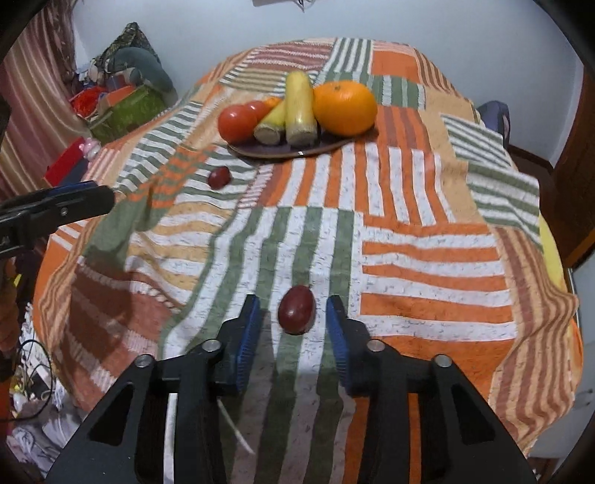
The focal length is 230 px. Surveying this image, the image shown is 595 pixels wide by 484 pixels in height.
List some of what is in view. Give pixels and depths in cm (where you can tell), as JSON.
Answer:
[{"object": "large orange", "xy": [345, 107], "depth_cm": 18.6}, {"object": "tomato", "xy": [237, 123], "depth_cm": 23.1}, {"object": "small dark red fruit", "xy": [296, 310], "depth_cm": 11.7}, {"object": "plate", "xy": [282, 150]}]

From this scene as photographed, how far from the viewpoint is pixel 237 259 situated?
158 millimetres

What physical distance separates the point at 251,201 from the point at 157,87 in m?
1.622

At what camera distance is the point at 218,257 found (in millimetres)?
162

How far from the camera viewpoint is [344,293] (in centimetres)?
12.6

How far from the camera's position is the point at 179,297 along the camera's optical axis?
0.139m

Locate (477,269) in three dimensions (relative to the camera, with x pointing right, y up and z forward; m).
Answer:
(0.132, -0.016, 0.123)

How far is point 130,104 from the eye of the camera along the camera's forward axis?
980 millimetres

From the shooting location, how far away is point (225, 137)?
0.798 feet

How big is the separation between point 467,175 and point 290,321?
0.723 ft

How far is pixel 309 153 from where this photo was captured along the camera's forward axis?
21.5cm

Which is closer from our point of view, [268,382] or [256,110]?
[268,382]

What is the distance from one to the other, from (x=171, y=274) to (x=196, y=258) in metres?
0.023

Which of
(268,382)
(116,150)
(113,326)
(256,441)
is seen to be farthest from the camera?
(116,150)

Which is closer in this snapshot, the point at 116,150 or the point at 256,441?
the point at 256,441

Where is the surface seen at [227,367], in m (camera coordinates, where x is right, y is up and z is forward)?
(-0.021, -0.040, 0.067)

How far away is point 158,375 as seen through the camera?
2.35 inches

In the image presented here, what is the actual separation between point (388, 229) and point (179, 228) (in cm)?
17.5
